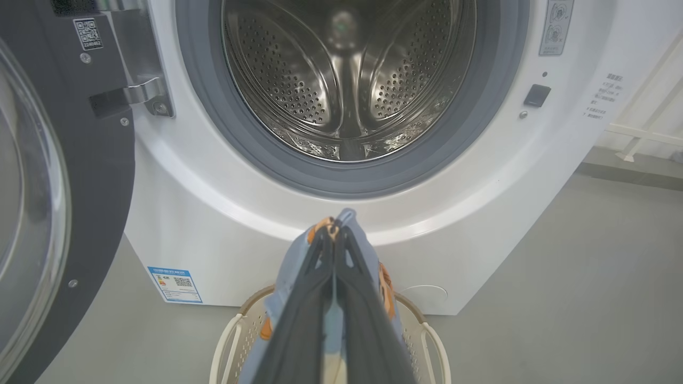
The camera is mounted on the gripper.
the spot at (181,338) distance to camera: 44.1 cm
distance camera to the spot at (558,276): 66.7 cm
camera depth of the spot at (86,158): 18.6 cm
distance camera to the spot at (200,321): 46.8 cm
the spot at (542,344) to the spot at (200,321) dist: 67.2 cm
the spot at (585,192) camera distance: 103.3 cm
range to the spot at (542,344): 51.9 cm
